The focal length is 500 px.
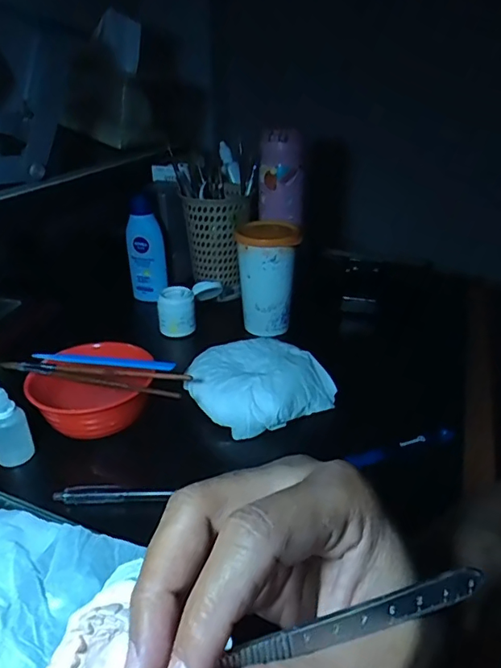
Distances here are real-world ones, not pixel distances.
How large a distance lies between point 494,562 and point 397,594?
3.63 inches

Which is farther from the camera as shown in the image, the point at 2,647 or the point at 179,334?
the point at 179,334

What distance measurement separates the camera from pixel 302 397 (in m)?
0.464

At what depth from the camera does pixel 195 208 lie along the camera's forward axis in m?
0.639

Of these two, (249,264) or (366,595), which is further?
(249,264)

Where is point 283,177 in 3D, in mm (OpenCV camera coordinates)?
(42, -201, 646)

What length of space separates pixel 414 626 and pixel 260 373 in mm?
315

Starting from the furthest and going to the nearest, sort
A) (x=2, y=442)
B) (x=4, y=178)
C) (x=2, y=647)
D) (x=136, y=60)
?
(x=136, y=60) → (x=4, y=178) → (x=2, y=442) → (x=2, y=647)

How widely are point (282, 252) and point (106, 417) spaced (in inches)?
10.06

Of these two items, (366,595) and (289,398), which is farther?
(289,398)

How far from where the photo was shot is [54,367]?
17.91 inches

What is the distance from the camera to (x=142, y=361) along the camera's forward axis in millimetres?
467

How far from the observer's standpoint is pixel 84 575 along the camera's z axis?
307mm

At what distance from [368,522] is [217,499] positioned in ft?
0.173

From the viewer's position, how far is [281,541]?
0.499ft

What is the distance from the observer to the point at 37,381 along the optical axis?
0.450 m

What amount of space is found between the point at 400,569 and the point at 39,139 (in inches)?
21.07

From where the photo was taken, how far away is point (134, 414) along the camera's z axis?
0.430 metres

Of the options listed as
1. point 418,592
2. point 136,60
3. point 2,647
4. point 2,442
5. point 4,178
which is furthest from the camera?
point 136,60

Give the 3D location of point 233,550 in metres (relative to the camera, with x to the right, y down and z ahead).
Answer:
(-0.005, 0.064, 0.150)

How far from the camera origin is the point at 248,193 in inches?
25.61

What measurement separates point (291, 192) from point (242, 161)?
83 millimetres

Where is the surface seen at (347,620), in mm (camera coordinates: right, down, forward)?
(31, 92, 163)
